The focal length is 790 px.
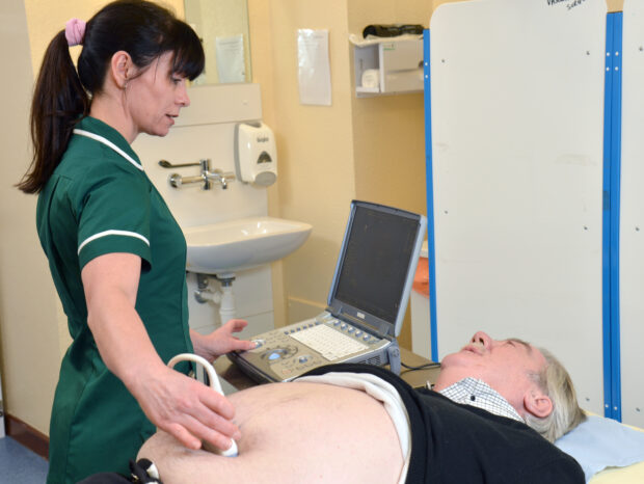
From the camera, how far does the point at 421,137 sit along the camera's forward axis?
11.3 feet

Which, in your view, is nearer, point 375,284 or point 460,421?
point 460,421

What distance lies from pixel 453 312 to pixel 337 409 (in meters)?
1.47

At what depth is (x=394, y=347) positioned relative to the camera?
173 centimetres

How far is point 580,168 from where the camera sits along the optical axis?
2162 millimetres

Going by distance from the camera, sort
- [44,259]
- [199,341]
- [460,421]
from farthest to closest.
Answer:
[44,259], [199,341], [460,421]

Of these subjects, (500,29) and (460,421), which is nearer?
(460,421)

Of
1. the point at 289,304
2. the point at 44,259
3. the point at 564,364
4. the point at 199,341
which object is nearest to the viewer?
the point at 199,341

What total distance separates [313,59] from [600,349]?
1.72 metres

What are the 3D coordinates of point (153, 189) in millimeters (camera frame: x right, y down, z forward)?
(-315, -98, 1469)

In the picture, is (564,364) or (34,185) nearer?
(34,185)

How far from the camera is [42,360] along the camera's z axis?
312 centimetres

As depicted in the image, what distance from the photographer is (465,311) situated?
2561 mm

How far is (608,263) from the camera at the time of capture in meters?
2.14

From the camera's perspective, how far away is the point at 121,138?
1420mm

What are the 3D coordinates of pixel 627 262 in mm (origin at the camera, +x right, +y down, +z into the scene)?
(813, 54, 2088)

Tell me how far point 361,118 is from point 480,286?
3.35 ft

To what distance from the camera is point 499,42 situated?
2.31 metres

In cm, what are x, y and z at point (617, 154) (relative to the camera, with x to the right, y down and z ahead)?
(77, -23, 206)

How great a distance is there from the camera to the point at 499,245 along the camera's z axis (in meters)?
2.42

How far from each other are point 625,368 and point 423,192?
1527mm

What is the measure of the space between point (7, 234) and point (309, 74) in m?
1.39

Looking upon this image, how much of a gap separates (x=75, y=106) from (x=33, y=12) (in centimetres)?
149
